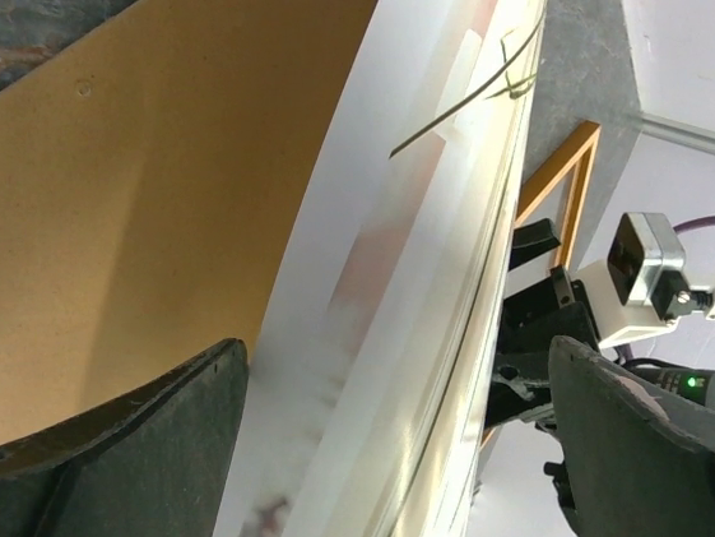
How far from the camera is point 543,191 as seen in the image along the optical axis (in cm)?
53.8

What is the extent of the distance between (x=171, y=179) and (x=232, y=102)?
39 millimetres

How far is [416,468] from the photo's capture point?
143mm

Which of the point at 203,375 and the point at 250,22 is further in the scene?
the point at 250,22

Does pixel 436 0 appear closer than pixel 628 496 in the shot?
No

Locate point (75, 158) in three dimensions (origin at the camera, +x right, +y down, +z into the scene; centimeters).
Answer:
(-9.2, -3.6, 18.8)

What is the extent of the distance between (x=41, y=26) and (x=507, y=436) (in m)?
0.987

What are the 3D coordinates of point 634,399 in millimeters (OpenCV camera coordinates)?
(48, 23, 91)

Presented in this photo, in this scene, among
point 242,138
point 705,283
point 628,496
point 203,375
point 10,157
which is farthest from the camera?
point 705,283

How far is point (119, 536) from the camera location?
8.2 cm

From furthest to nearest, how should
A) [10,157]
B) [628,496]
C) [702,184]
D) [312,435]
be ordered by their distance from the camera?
[702,184], [10,157], [312,435], [628,496]

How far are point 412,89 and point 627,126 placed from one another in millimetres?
790

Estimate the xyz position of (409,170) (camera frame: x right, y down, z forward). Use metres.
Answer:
(0.013, -0.024, 0.137)

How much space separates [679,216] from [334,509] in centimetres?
95.0

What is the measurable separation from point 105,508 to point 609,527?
0.086m

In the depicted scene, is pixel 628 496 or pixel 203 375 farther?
pixel 203 375

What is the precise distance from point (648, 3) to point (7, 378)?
67.3 cm

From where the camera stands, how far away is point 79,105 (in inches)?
7.17

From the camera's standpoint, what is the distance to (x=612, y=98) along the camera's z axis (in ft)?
2.194

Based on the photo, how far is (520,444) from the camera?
38.87 inches

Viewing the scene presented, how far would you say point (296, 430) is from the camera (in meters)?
0.138

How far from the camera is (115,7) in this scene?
0.181m

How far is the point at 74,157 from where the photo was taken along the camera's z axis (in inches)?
7.37
